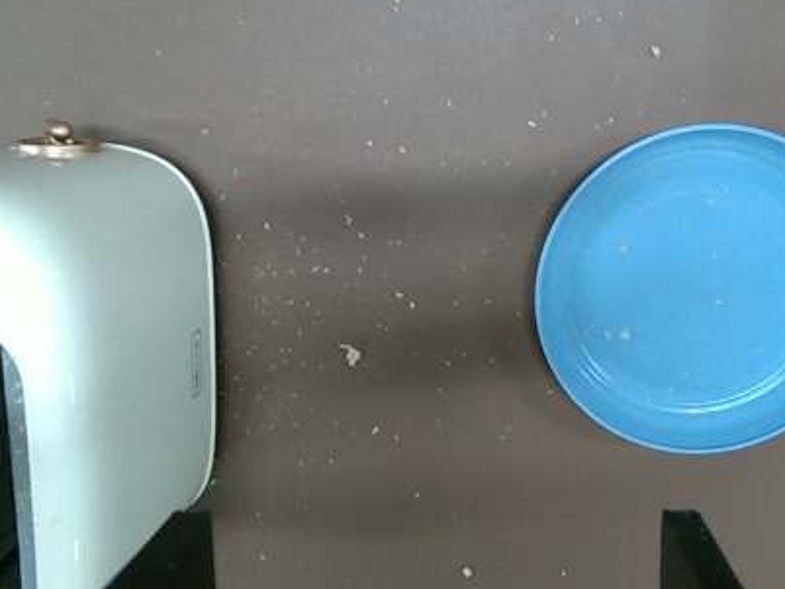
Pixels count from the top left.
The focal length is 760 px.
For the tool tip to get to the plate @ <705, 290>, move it 14.0cm to the right, 0.6cm up and 29.3cm forward.
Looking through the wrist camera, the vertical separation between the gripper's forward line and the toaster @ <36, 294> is 3.0cm up.
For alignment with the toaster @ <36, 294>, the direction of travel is left.
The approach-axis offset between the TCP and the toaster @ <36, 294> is 12.9cm.
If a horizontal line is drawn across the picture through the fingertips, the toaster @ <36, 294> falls above it.
